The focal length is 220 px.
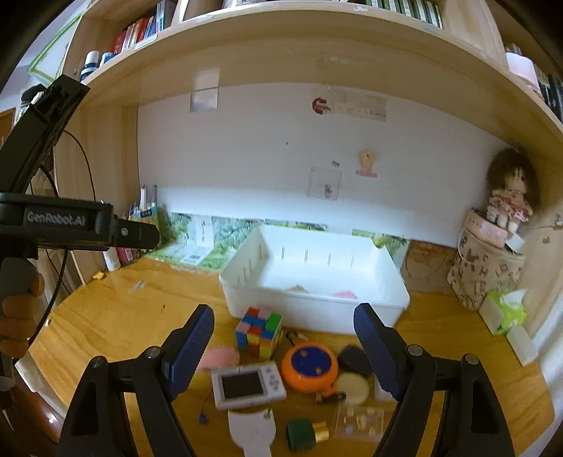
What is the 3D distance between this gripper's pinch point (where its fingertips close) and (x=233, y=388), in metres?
0.177

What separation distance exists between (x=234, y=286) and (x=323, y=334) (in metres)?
0.167

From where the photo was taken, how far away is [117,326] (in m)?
0.300

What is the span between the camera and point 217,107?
425 millimetres

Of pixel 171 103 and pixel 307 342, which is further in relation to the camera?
pixel 171 103

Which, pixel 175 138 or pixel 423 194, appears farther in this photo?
pixel 175 138

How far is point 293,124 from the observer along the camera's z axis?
1.386ft

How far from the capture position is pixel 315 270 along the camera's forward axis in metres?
0.516

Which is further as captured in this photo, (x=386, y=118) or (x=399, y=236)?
(x=399, y=236)

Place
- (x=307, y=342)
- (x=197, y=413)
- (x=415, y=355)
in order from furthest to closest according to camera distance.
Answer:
(x=307, y=342), (x=197, y=413), (x=415, y=355)

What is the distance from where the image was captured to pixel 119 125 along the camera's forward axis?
1.298 feet

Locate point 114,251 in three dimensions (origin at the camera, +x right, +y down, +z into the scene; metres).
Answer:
(-0.450, 0.007, 0.444)

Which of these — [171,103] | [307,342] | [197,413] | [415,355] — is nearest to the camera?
[415,355]

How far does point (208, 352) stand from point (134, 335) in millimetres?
154

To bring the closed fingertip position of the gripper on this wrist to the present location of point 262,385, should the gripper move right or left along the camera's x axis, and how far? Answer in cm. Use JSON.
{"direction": "left", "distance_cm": 2.9}

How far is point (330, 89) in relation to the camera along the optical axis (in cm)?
37.1

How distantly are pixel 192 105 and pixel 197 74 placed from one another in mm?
140

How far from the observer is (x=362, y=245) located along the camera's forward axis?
505mm

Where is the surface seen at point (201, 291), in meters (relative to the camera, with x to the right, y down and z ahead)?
(-0.175, 0.090, 0.426)

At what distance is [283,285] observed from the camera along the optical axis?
0.458m

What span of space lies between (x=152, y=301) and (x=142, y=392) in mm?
404

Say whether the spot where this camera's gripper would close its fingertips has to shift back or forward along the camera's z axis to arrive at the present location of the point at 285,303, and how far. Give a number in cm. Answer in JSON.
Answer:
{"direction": "forward", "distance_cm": 19.1}

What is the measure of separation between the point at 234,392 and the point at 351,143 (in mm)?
495

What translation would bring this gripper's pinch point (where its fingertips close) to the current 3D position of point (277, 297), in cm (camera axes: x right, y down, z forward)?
(-1.2, 3.7, 18.7)

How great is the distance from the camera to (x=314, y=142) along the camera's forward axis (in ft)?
1.419

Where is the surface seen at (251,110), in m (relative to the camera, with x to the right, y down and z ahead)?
(-0.077, -0.316, 0.421)

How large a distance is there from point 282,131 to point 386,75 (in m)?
0.259
